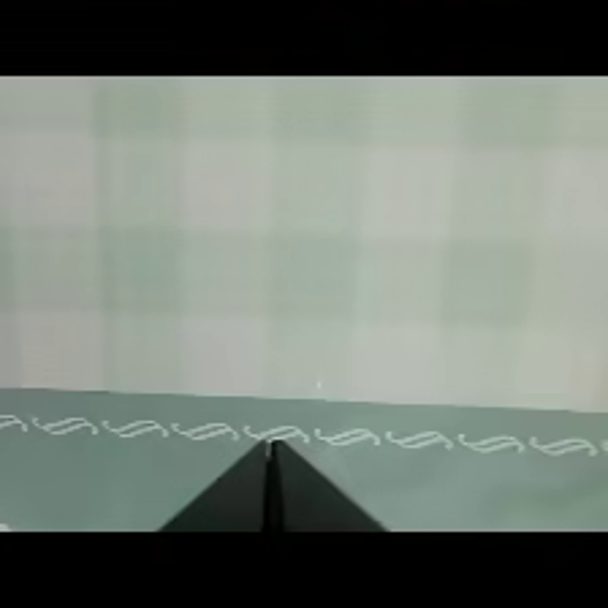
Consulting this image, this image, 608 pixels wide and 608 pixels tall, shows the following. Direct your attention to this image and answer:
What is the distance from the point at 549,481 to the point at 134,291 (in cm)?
23.2

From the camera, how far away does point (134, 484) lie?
328 mm

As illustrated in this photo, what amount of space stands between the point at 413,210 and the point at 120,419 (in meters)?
0.178

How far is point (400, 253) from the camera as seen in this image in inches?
11.49

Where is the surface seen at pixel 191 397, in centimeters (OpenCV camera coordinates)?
(-3.7, 3.1, 31.7)

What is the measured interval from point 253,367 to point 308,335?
32 millimetres

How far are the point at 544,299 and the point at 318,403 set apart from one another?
119 millimetres

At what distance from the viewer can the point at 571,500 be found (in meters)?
0.324

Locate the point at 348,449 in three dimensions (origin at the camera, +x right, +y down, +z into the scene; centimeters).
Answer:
(4.4, 5.8, 32.1)

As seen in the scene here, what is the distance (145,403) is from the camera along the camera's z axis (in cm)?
31.8

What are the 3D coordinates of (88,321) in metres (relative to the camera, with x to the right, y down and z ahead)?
(-0.086, -0.008, 0.305)

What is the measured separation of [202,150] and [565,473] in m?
0.242

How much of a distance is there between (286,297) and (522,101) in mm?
134

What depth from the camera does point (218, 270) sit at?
0.296 m

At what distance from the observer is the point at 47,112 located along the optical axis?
0.905 ft

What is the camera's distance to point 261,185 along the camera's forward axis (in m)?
0.284

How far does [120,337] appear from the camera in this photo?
12.10 inches

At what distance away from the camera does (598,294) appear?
0.294 meters
